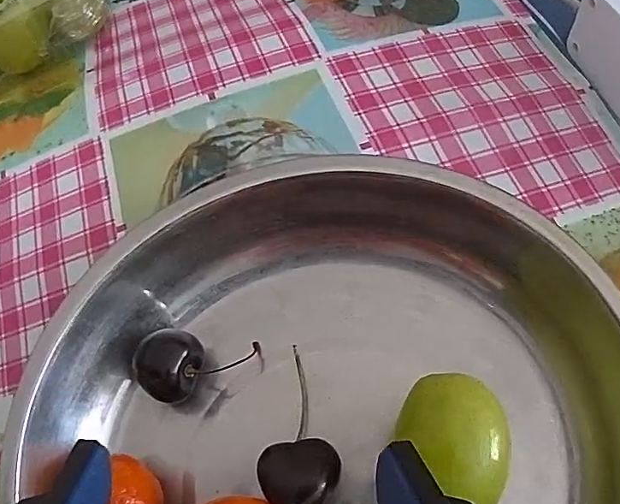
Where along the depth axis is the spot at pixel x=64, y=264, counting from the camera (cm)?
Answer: 22.3
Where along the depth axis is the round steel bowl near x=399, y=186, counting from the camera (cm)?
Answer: 19.4
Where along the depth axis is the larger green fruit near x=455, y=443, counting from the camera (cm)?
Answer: 14.4
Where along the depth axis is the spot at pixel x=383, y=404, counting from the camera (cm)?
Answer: 18.5
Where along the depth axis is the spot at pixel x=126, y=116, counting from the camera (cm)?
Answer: 26.0
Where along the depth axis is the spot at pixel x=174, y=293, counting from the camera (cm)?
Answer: 19.9
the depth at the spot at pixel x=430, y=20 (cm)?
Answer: 27.5
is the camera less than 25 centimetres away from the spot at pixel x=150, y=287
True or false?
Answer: True
